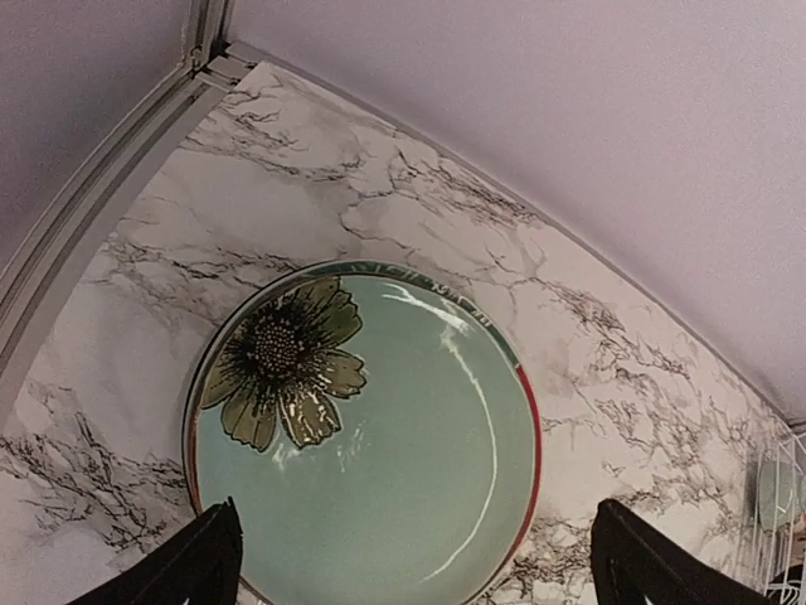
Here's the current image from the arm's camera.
<question>Ranking the objects by how close they appear to the image's bottom edge, closest first, does the flower at (x=278, y=361) rank above the metal rail at (x=88, y=203)?</question>
<answer>Yes</answer>
<question>Imagine looking back at the camera from the far side of the scene. Would the flower at (x=278, y=361) be on your left or right compared to the metal rail at (x=88, y=203)?</question>
<answer>Left</answer>
<question>To move the metal rail at (x=88, y=203) away from the middle of the image, do I slide it right or left?</question>
<answer>Left</answer>
